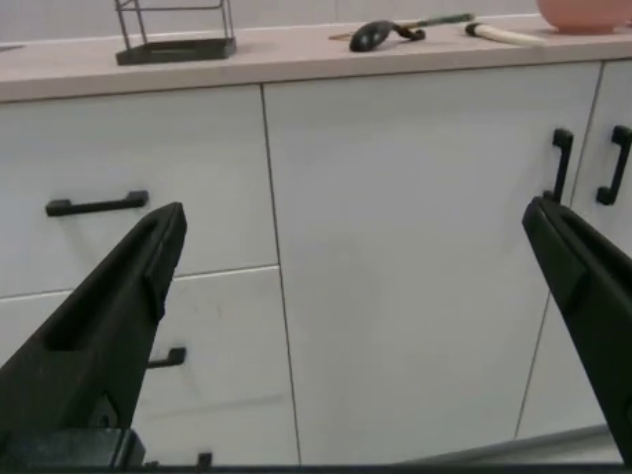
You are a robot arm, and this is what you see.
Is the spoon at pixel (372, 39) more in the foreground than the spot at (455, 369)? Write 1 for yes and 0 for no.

1

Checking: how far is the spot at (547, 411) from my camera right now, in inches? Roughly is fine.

That's 31 in.

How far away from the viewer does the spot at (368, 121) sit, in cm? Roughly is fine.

I'd estimate 52 cm.

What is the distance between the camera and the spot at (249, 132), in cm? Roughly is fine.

50 cm, roughly.

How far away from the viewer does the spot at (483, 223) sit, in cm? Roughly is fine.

I'd estimate 61 cm.

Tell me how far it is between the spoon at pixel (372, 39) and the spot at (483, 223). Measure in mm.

About 276 mm, straight-line.

